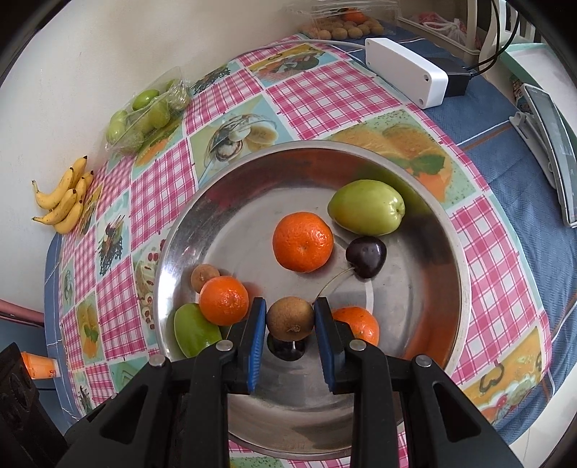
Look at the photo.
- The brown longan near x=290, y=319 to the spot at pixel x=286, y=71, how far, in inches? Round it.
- 12 in.
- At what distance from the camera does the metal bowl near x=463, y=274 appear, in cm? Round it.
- 10 cm.
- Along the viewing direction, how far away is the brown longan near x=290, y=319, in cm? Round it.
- 11 cm.
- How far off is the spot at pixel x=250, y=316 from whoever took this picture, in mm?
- 99 mm.
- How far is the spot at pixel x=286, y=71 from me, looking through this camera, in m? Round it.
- 0.24 m.
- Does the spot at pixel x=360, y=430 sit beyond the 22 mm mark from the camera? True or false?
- True.
